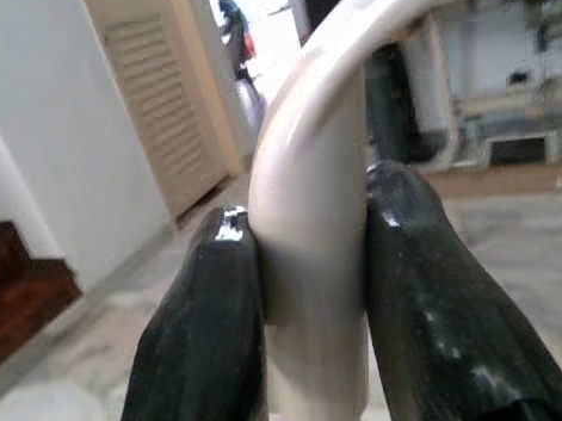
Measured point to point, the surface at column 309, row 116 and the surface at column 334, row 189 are 0.5in apart.
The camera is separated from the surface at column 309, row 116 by 2.8in.
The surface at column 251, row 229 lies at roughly 3.3in from the camera.
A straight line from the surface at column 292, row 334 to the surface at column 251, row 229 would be 0.9in long.
